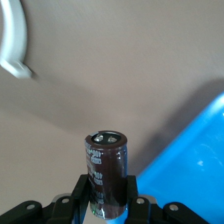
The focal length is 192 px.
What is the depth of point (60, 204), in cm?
11.4
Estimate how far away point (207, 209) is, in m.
0.288
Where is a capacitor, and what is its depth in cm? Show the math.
Pixel: (106, 177)
Edge pixels: (105, 131), (105, 219)
Size in pixels = 219 − 131 = 88 px
True size ≈ 6.6 cm
Distance = focal length × true size / size in pixels = 192 × 6.6 / 88 = 14.4 cm
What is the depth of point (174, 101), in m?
0.239
